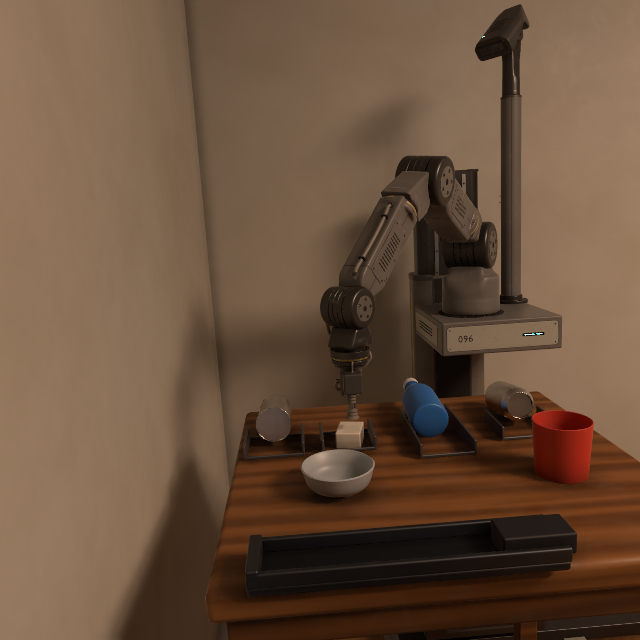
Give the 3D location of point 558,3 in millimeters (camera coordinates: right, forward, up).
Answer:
(740, 1773, 982)

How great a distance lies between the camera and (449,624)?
666mm

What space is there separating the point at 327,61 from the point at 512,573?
1.579 meters

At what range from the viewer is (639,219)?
74.95 inches

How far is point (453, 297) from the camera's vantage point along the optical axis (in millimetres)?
1404

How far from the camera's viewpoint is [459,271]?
1.409 metres

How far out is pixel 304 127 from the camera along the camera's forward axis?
1.798 m

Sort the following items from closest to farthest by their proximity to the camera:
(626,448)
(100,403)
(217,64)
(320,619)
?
(320,619) → (100,403) → (217,64) → (626,448)

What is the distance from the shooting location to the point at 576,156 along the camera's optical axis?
185.7 centimetres

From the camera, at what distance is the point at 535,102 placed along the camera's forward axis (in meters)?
1.821

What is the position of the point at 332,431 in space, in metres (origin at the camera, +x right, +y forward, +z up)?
(0.023, 1.074, -0.210)

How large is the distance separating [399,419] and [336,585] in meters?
0.528

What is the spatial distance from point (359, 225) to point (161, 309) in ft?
2.875

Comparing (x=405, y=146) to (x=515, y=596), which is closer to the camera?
(x=515, y=596)

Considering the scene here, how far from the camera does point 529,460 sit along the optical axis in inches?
36.23

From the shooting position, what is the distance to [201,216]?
177.5 cm

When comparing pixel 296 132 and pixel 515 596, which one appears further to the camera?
pixel 296 132

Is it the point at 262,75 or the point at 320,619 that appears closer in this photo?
the point at 320,619

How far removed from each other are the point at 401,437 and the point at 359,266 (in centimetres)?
32.5

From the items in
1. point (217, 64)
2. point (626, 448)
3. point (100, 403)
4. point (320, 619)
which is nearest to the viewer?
point (320, 619)

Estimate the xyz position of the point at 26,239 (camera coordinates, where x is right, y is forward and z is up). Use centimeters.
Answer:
(-30.5, 59.3, 8.4)

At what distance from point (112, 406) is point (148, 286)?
0.313 metres

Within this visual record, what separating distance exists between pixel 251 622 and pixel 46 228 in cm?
50.4
